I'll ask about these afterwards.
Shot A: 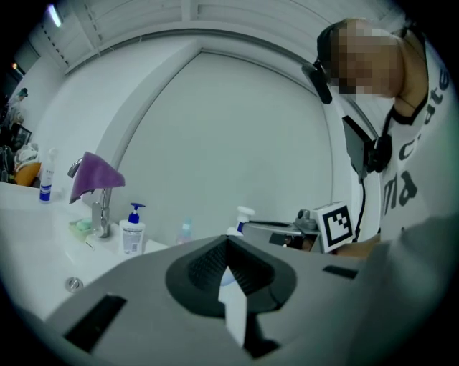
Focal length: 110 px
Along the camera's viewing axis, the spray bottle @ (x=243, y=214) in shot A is 19.9 cm out.
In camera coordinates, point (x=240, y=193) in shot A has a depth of 57.9 cm.
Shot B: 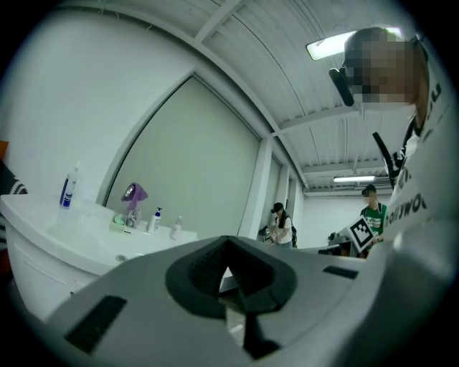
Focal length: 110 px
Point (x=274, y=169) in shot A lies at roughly 63.6 cm from the camera.
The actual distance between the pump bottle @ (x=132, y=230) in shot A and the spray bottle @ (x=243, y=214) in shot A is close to 29.8 cm.
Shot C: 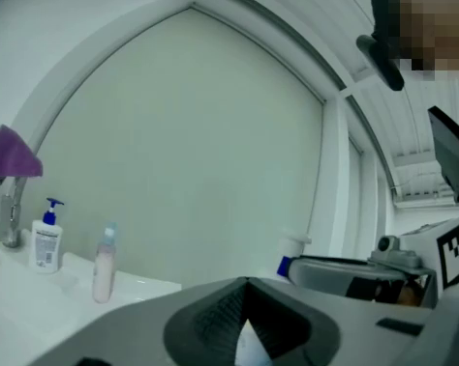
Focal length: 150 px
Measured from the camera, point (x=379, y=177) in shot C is 182.4 cm away.
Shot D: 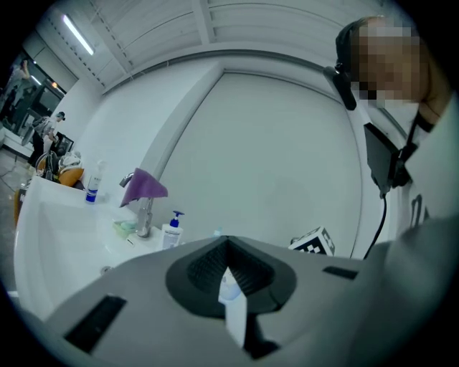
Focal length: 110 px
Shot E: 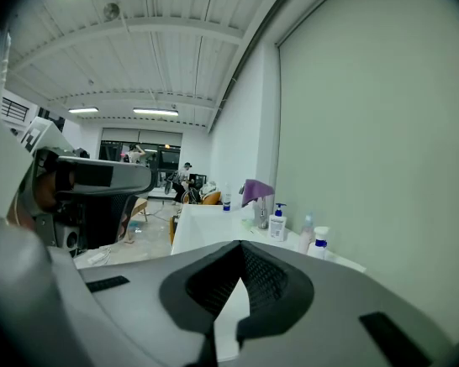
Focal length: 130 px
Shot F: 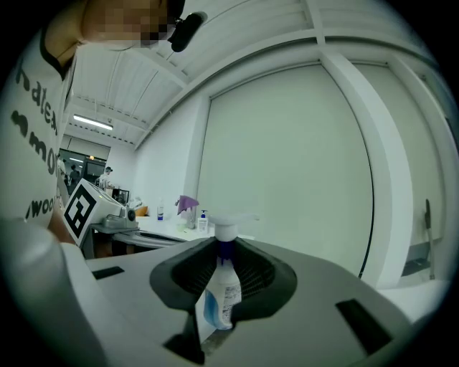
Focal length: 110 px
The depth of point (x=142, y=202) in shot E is 209.6 cm.
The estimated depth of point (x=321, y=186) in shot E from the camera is 56.5 cm.
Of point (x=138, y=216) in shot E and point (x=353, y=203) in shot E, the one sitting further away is point (x=138, y=216) in shot E.
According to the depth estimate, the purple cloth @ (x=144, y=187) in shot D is 34.0 cm from the camera.
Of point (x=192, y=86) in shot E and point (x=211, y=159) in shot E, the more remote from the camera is point (x=211, y=159) in shot E.
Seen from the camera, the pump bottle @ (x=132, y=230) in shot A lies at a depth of 22.2 cm.
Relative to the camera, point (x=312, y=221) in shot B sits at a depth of 318.0 cm.
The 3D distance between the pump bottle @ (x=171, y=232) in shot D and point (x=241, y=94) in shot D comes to 118.5 cm.
